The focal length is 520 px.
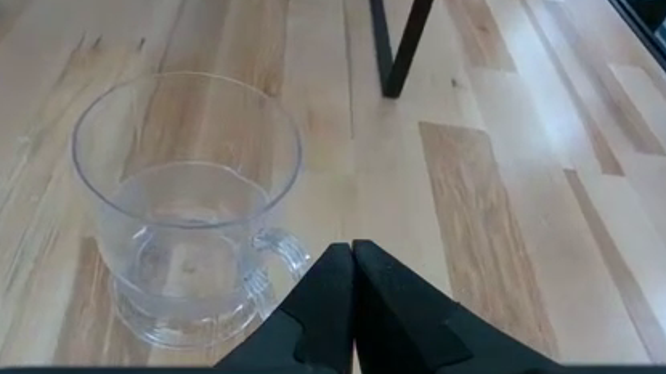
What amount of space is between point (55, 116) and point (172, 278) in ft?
0.43

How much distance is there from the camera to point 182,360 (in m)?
0.20

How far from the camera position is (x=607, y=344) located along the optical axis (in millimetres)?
251

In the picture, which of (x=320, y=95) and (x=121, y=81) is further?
(x=320, y=95)

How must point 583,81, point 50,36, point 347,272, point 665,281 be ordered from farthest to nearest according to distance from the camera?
1. point 583,81
2. point 50,36
3. point 665,281
4. point 347,272

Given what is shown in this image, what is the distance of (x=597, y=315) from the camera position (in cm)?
26.1

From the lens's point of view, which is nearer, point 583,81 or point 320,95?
point 320,95

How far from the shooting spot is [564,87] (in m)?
0.40

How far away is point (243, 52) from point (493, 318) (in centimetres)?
22.8

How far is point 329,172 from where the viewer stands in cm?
28.7

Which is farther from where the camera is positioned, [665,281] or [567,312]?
[665,281]

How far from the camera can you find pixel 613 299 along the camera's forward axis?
0.889 ft

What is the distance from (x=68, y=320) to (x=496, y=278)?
19.6 cm

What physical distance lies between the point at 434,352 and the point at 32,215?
0.22 metres

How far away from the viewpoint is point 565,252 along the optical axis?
0.28m

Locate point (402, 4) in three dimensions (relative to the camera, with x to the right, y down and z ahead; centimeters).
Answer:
(5.8, -15.6, 44.2)

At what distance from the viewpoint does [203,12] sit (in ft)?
1.22

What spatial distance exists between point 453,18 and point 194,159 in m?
0.28

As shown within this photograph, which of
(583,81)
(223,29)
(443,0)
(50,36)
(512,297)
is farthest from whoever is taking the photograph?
(443,0)

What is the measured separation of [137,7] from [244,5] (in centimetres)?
7.9

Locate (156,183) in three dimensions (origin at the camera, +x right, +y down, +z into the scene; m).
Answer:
(-0.089, -0.002, 0.255)

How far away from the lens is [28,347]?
18.9cm

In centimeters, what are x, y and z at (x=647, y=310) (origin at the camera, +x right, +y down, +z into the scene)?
(15.7, 6.2, 27.1)
